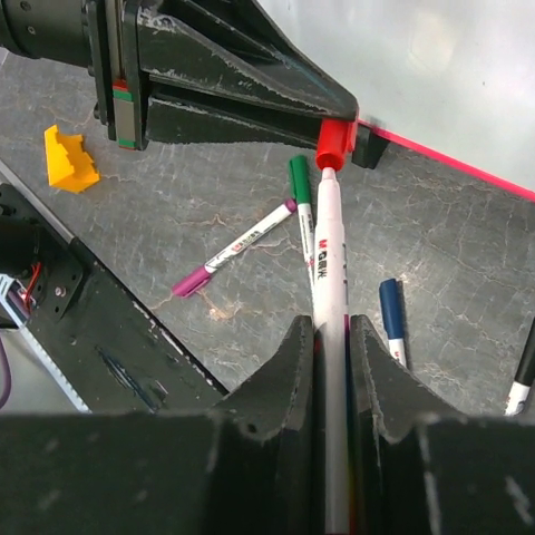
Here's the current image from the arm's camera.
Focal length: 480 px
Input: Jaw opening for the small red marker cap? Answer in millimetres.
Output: 14 mm
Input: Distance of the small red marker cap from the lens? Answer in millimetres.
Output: It's roughly 185 mm from the lens.
